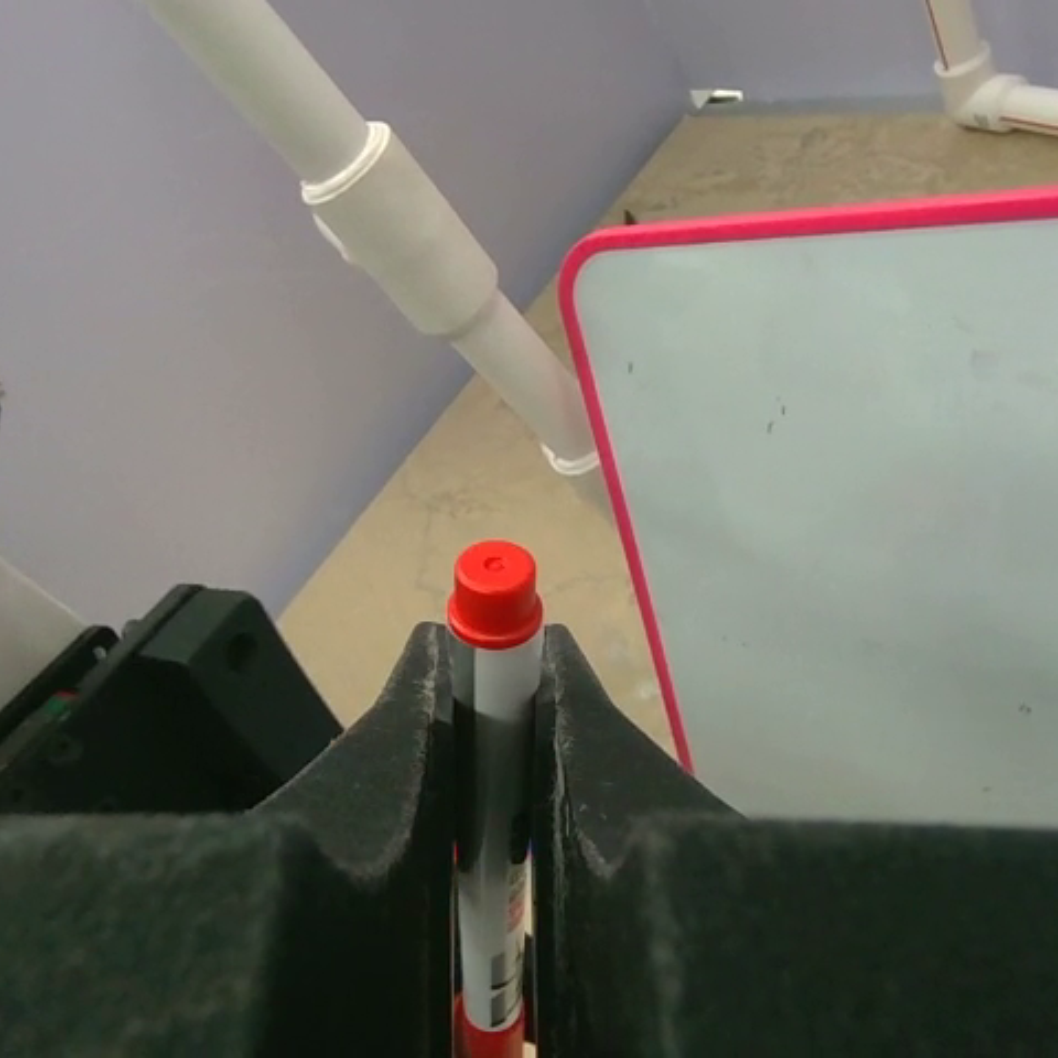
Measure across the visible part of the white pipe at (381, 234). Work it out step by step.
True size ≈ 3.6 cm
Opposite edges: (348, 261), (440, 189)
Apparent size = sqrt((440 - 348)^2 + (261 - 189)^2) = 117 px
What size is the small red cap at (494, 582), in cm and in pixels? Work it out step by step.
True size ≈ 1.2 cm
Opposite edges: (494, 541), (494, 649)
Apparent size = 649 - 541 = 108 px
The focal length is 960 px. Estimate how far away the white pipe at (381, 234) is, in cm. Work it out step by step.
Depth = focal length * true size / apparent size = 960 * 3.6 / 117 = 29.5 cm
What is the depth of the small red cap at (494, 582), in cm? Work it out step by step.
Depth = focal length * true size / apparent size = 960 * 1.2 / 108 = 10.7 cm
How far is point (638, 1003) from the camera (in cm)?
3.1
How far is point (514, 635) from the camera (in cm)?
10.4
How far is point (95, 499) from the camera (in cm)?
65.4
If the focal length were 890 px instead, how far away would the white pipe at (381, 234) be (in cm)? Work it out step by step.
Depth = focal length * true size / apparent size = 890 * 3.6 / 117 = 27.4 cm
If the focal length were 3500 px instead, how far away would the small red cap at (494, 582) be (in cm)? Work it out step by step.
Depth = focal length * true size / apparent size = 3500 * 1.2 / 108 = 38.9 cm
